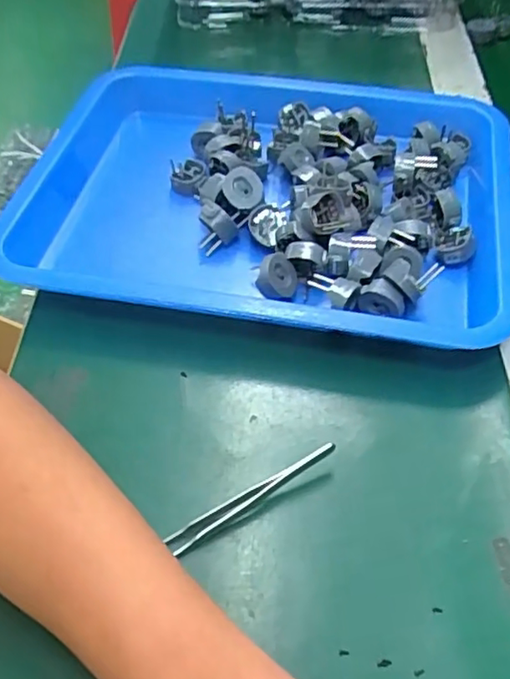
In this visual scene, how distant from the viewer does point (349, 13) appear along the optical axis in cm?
67.4

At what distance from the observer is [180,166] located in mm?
470

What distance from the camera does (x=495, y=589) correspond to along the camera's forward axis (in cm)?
27.2

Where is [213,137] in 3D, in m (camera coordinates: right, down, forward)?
(-0.031, -0.149, 0.475)

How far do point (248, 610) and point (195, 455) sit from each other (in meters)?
0.087

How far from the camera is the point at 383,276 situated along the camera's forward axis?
0.377 meters

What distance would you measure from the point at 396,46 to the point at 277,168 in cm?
28.4

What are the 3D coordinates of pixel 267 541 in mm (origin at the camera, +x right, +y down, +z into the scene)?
(6, 100, 296)

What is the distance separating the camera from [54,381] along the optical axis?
35.9 cm

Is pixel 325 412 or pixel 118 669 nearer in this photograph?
pixel 118 669

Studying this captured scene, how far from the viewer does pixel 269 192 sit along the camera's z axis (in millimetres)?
483

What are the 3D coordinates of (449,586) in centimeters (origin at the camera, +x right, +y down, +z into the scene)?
(9.0, 11.4, 27.4)

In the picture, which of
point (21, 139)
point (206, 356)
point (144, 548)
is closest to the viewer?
point (144, 548)

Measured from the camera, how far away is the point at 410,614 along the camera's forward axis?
0.268m

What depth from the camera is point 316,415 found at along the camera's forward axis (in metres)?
0.345

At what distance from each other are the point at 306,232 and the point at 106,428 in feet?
0.584

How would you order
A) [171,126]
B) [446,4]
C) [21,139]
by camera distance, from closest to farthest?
1. [171,126]
2. [446,4]
3. [21,139]

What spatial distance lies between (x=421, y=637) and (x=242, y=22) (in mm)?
628

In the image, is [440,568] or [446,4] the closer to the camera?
[440,568]

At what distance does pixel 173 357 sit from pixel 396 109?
11.25 inches

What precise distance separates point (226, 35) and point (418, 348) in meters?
0.449

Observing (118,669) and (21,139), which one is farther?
(21,139)

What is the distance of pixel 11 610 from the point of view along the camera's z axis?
259 millimetres
